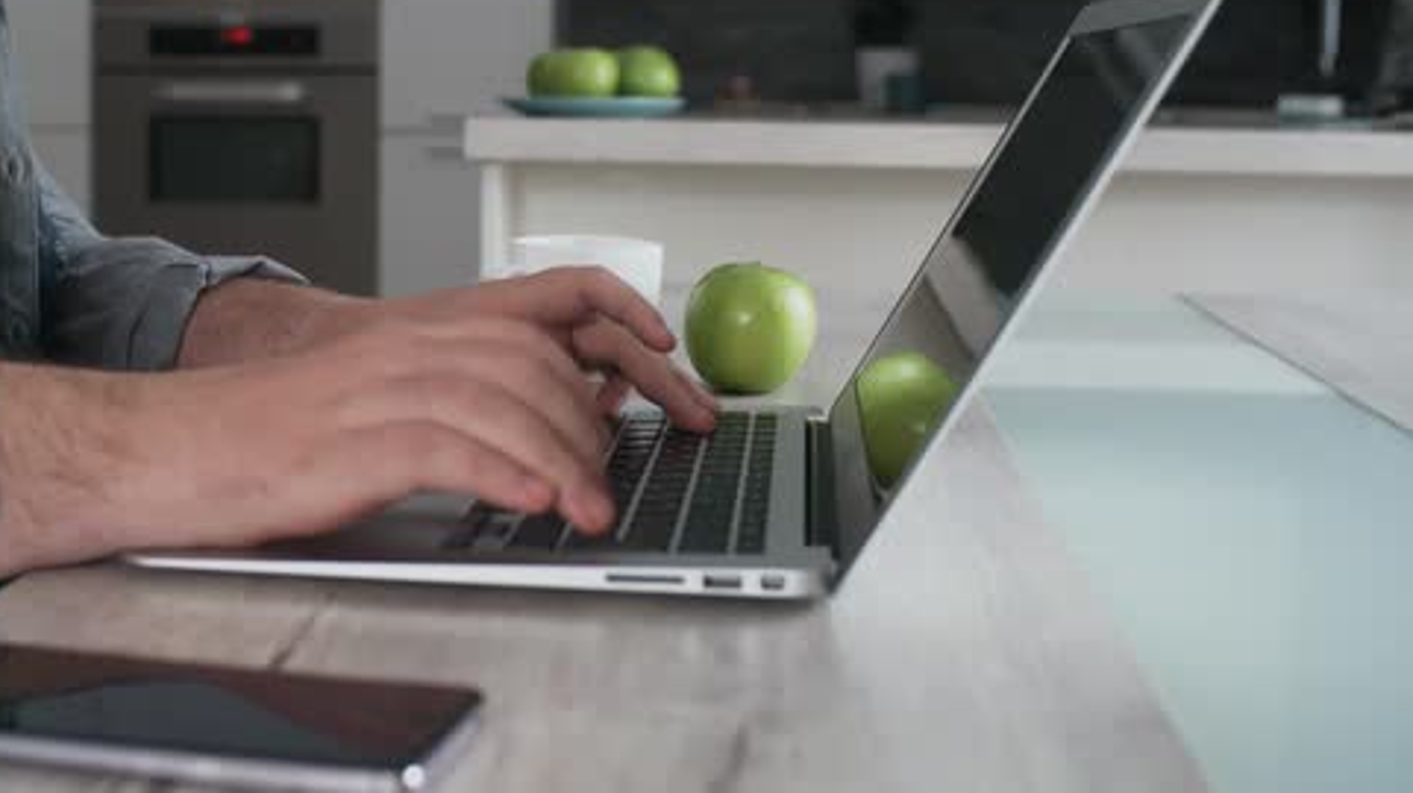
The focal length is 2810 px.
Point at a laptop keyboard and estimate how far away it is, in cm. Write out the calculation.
Pixel: (659, 494)
Endpoints: (445, 544), (774, 465)
Size in the image = √((774 - 445)² + (544 - 465)²) = 338 px
Actual size ≈ 11.6 cm
Distance = focal length × actual size / size in the image = 2810 × 11.6 / 338 = 96.4 cm
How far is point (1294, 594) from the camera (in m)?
0.981
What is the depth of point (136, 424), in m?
0.881
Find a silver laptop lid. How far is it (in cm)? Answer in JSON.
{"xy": [1006, 239], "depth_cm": 96.8}
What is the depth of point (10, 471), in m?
0.878
